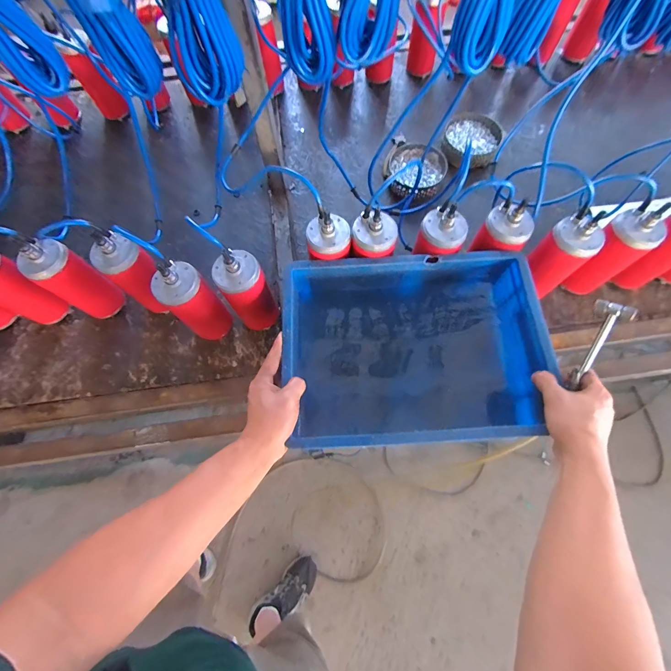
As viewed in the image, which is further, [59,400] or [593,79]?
[593,79]

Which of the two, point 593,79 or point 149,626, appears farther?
point 593,79

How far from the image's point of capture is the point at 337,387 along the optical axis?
1.923 feet

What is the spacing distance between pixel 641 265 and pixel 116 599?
0.921m

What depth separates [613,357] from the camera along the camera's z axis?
644 mm

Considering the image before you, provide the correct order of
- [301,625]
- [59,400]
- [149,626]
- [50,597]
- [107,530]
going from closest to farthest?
[50,597], [107,530], [149,626], [59,400], [301,625]

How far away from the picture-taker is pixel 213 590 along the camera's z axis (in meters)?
1.120

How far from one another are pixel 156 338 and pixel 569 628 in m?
0.717

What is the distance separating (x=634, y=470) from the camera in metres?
1.255

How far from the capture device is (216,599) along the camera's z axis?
110.7 centimetres

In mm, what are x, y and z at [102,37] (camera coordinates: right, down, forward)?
(-260, -332, 362)

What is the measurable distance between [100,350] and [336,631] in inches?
45.18

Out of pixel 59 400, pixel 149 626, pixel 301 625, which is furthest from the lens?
pixel 301 625

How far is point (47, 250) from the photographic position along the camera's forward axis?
52.2 cm

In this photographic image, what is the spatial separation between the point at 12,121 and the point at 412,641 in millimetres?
1925

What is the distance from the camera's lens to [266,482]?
125.0cm

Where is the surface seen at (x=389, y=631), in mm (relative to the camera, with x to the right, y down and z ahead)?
(179, 987, 1082)

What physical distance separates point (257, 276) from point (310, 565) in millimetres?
1082

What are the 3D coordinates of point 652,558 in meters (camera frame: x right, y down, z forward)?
(1.162, 0.818, 1.193)

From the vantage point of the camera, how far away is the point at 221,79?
41.2 centimetres

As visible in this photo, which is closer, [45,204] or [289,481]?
[45,204]

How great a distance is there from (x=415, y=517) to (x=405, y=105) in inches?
52.83

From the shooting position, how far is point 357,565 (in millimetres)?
1152
